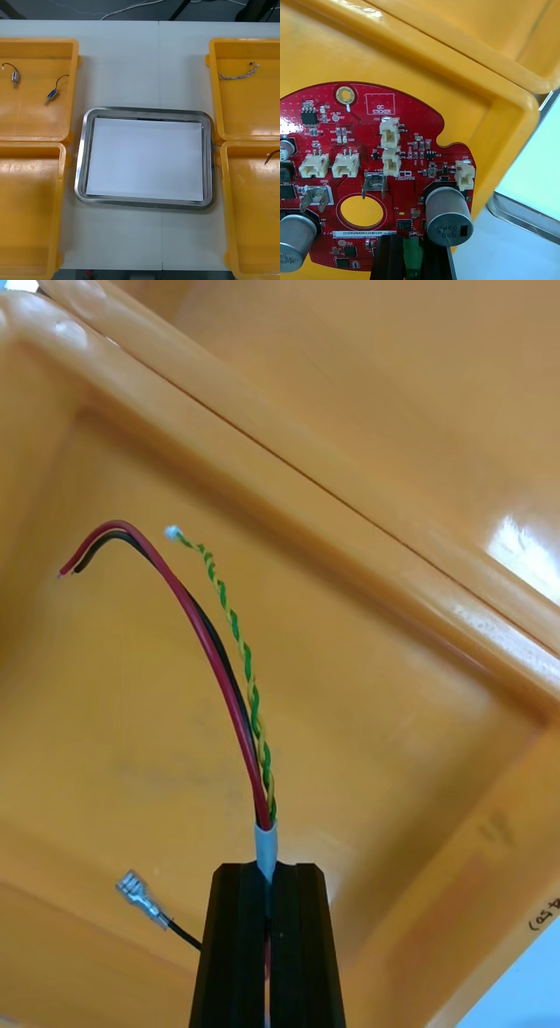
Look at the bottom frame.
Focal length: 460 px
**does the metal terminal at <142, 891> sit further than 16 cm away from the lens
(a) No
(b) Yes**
(b) Yes

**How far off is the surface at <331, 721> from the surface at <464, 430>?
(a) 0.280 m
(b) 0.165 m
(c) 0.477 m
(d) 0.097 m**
(b) 0.165 m

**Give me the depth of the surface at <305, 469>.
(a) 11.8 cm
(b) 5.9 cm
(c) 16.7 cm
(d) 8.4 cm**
(c) 16.7 cm

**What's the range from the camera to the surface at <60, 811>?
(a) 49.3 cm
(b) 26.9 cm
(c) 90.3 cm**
(b) 26.9 cm

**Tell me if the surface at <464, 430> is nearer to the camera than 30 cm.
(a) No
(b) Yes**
(b) Yes

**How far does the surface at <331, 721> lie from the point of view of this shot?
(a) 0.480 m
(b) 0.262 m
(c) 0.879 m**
(b) 0.262 m

